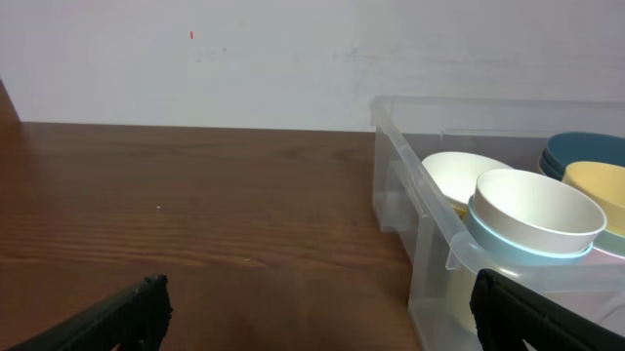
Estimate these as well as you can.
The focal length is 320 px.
you're the gripper. is the yellow cup at pixel (598, 178) less than 600 millimeters from your fingertips? (yes/no)
=> yes
remaining TCP advance to the white bowl at pixel (539, 213)?
=> roughly 121 millimeters
Along the tool's pointing axis, how far past the tip is the container at pixel (426, 126)?
=> roughly 309 millimeters
Operator question: is the container at pixel (426, 126) on the right of the gripper? (yes/no)
=> yes
In this wrist-cam shot, is the white bowl at pixel (539, 213) on the left or the right side of the fingers?
=> right
